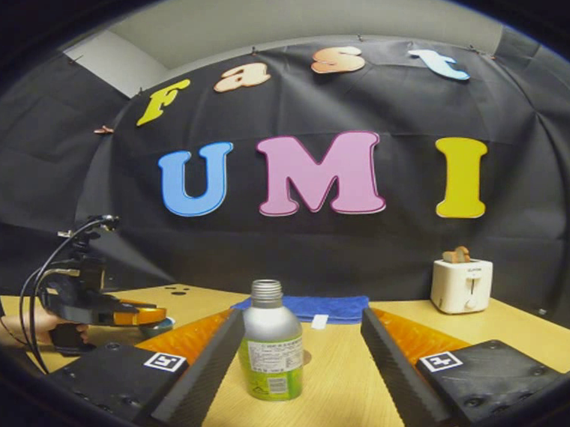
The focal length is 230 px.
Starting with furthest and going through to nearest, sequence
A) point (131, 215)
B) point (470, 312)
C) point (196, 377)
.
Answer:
point (131, 215) → point (470, 312) → point (196, 377)

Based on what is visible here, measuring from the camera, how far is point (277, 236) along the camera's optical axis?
683 mm

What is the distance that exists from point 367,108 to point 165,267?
3.293 feet

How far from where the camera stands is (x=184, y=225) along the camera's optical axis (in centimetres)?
78.4

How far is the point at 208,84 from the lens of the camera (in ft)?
2.50

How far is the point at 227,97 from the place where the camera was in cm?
73.1

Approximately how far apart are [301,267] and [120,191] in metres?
0.80

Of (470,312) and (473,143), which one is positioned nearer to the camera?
(470,312)

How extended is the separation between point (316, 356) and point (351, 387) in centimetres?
11.2

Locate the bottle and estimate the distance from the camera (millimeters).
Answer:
[271,343], 172 millimeters

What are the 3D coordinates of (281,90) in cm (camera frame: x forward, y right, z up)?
(66.8, -2.2, 49.0)

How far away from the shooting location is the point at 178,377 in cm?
5.5

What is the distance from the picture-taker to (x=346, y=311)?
0.51 m

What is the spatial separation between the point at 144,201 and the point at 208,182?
0.31 m

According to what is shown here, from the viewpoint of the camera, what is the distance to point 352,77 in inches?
23.32

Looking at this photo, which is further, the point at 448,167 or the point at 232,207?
the point at 232,207

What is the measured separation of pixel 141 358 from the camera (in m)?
0.06

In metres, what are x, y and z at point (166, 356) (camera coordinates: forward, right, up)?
(0.066, -0.054, -0.066)
